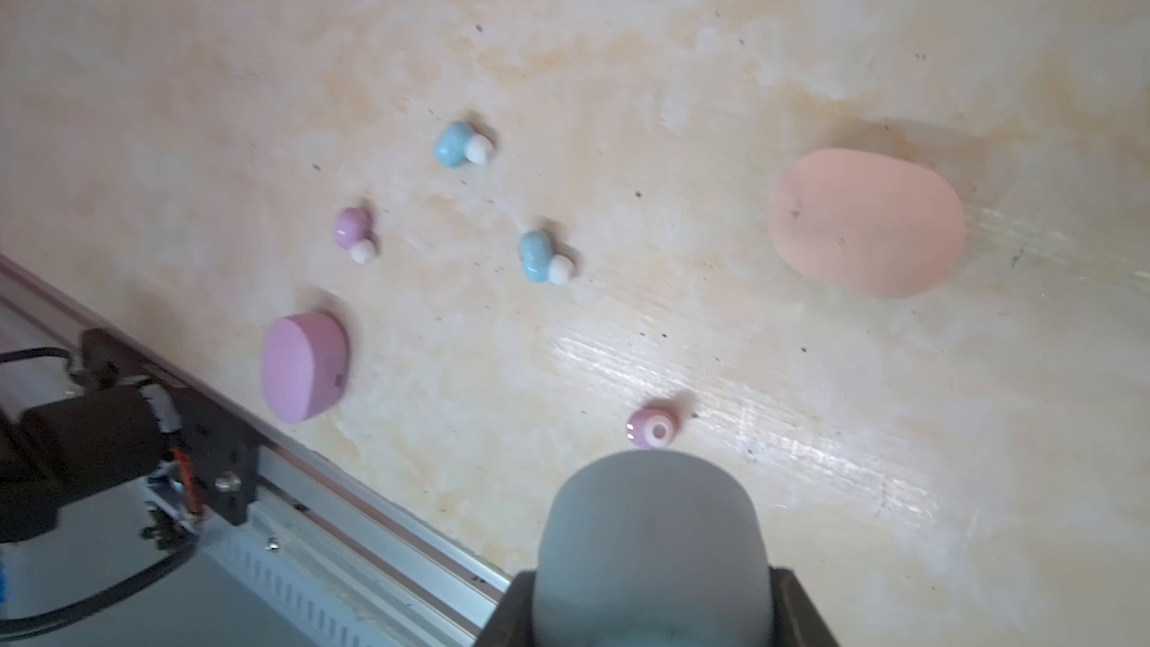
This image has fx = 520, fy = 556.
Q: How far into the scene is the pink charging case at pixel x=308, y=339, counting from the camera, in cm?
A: 28.1 centimetres.
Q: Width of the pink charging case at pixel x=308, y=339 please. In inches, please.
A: 1.8 inches.
